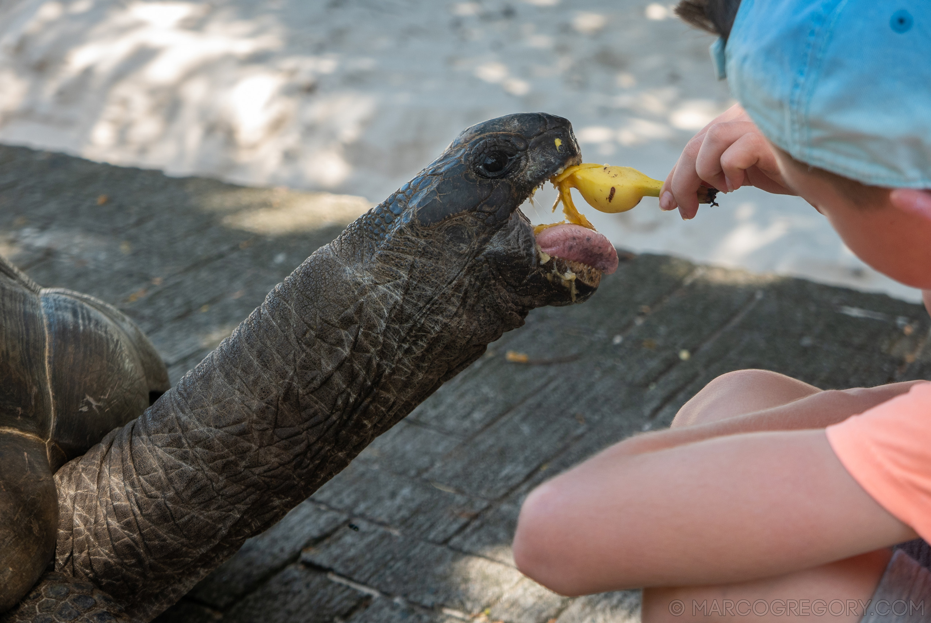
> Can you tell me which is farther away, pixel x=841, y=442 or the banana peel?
The banana peel.
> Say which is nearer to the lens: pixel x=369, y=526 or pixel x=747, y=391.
Pixel x=747, y=391.
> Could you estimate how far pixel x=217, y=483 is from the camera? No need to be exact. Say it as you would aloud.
Eighty-four centimetres.
